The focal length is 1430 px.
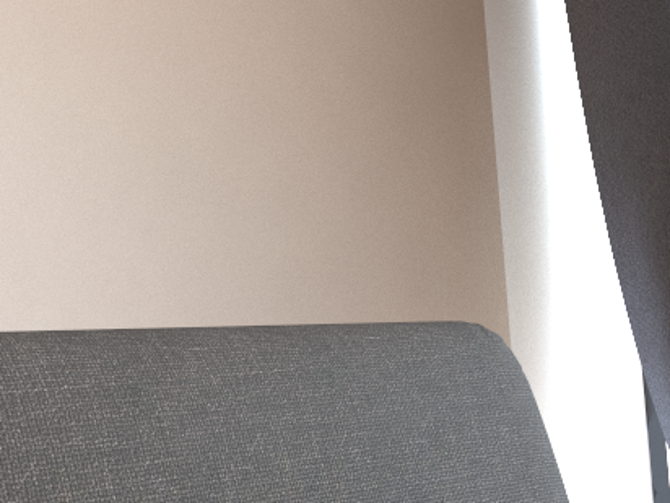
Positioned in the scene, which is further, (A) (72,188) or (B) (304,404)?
(A) (72,188)

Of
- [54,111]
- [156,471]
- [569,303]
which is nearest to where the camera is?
[156,471]

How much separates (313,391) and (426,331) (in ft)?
0.31

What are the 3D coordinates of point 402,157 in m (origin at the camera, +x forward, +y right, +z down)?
(2.51, 0.12, -0.17)

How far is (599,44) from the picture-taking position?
2.91 meters

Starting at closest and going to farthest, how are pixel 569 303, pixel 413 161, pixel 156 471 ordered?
pixel 156 471 → pixel 413 161 → pixel 569 303

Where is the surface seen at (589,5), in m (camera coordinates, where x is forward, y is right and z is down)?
(2.92, 0.53, -0.51)

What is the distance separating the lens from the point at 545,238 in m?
2.81

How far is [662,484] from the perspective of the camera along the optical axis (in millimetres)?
2985

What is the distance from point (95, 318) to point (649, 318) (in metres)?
1.29

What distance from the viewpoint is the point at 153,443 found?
52 cm

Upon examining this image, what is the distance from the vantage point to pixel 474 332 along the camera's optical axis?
0.68 meters

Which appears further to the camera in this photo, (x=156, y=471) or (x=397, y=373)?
(x=397, y=373)

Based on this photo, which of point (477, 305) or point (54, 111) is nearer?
point (54, 111)

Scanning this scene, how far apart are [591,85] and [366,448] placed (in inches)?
94.8

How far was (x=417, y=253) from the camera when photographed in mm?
2506

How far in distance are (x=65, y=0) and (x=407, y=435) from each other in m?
1.51

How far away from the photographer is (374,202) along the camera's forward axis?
2.44 meters

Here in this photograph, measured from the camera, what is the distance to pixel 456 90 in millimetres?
2648

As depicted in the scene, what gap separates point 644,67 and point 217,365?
2.45 m

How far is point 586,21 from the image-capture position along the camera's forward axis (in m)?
2.91

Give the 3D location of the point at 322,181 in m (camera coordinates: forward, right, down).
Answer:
(2.35, -0.02, -0.11)

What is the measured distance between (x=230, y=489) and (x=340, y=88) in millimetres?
1908
